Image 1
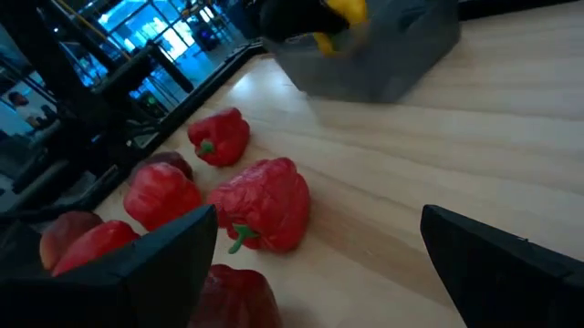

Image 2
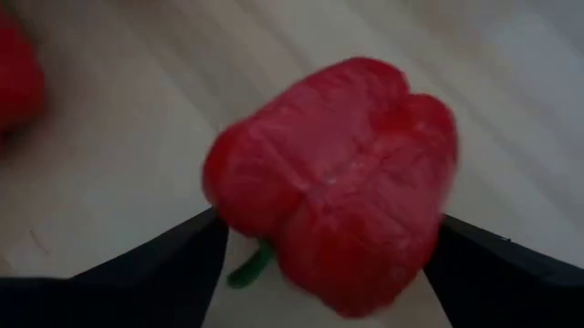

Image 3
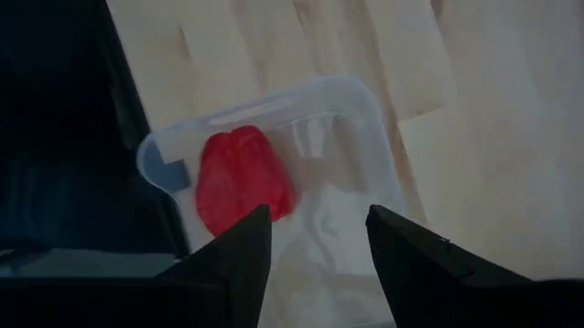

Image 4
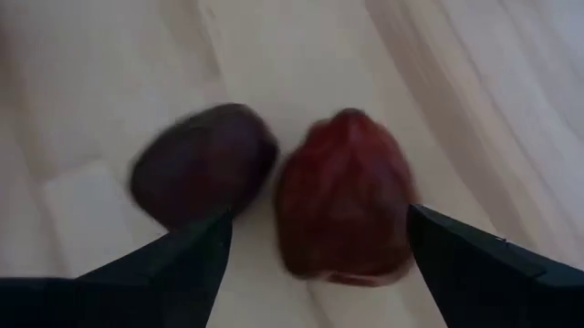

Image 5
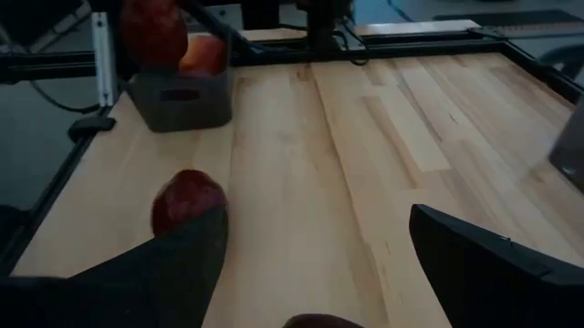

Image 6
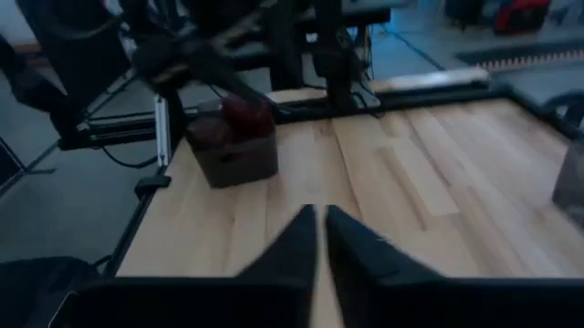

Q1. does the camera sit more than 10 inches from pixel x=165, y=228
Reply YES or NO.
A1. YES

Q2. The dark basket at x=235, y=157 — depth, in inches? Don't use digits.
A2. Eighteen inches

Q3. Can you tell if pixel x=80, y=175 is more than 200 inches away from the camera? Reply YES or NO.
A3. NO

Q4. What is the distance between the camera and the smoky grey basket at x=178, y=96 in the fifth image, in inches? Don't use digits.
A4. Fifteen inches

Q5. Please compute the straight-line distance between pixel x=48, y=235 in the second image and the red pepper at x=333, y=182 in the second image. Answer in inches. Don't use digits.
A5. Five inches

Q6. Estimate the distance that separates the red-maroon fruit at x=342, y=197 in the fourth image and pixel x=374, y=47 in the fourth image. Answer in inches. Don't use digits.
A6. Five inches

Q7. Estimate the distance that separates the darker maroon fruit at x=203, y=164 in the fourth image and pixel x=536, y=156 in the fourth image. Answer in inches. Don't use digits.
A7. Eight inches

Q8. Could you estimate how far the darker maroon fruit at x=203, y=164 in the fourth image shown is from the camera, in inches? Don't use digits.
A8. Five inches

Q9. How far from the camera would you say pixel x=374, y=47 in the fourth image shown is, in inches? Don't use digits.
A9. Eight inches

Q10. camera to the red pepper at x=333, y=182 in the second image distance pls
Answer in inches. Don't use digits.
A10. Three inches

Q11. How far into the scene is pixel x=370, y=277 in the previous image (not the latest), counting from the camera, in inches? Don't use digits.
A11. Ten inches

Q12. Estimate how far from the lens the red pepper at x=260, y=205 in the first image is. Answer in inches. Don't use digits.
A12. Eight inches

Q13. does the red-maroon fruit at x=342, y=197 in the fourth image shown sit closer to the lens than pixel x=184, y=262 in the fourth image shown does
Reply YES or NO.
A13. NO

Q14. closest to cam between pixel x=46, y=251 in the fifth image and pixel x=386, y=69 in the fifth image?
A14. Pixel x=46, y=251 in the fifth image

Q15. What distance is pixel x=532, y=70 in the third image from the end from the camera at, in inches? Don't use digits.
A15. Eight inches

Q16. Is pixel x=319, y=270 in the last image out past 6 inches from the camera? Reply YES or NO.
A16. YES

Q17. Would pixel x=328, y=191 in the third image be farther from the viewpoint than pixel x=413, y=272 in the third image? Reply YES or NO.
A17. YES

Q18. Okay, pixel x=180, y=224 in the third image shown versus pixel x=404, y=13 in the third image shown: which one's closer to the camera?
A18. Pixel x=404, y=13 in the third image shown

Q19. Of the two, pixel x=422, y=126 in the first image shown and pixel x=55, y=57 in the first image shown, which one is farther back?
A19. Pixel x=55, y=57 in the first image shown

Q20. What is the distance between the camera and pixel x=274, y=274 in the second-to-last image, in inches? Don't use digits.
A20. Eleven inches

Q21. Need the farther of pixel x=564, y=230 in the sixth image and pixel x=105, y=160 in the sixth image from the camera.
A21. Pixel x=105, y=160 in the sixth image

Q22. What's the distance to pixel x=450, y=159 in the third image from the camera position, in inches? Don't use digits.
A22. Nine inches

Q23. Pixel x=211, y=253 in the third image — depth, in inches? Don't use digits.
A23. Three inches

